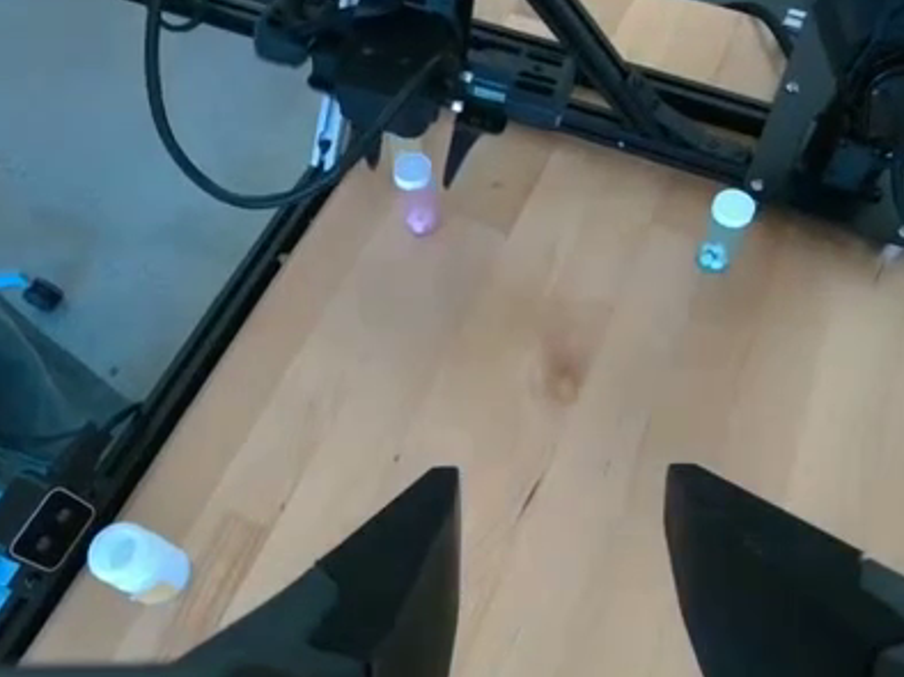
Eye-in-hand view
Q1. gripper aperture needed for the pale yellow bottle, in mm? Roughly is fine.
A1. 35 millimeters

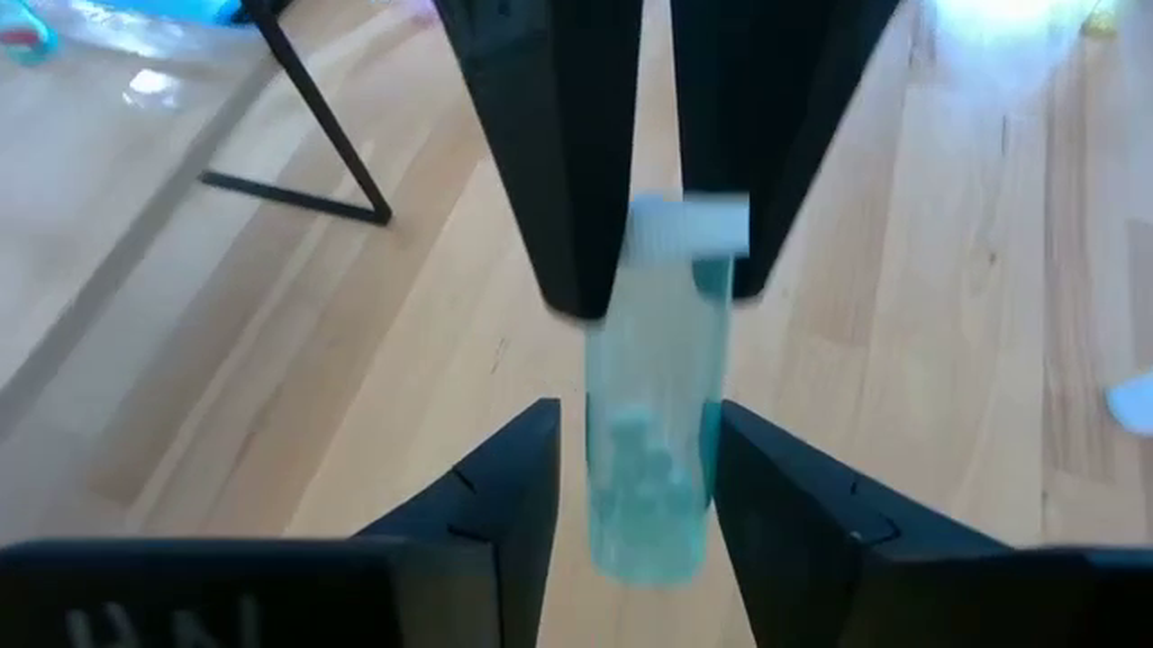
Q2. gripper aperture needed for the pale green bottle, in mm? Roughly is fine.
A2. 22 millimeters

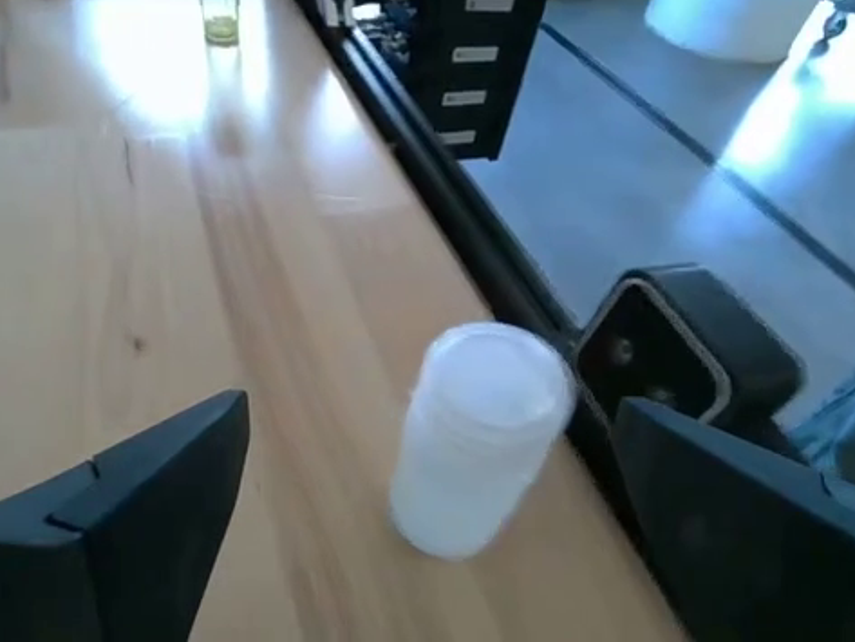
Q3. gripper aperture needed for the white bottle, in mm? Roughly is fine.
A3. 32 millimeters

